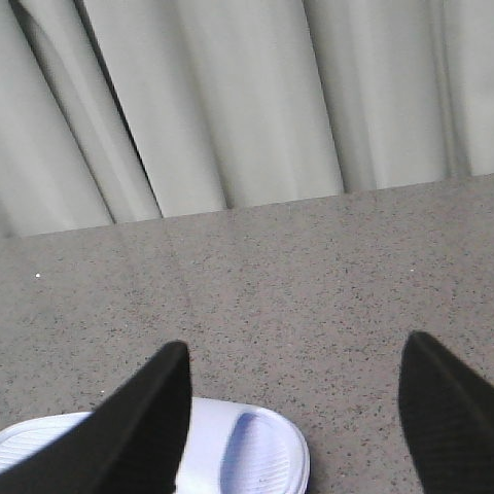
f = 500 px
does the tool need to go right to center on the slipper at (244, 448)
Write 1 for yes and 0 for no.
0
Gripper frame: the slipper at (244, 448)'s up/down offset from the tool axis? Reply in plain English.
Go 18.0 centimeters down.
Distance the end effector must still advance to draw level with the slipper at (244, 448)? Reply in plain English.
Roughly 16.9 centimeters ahead of the tips.
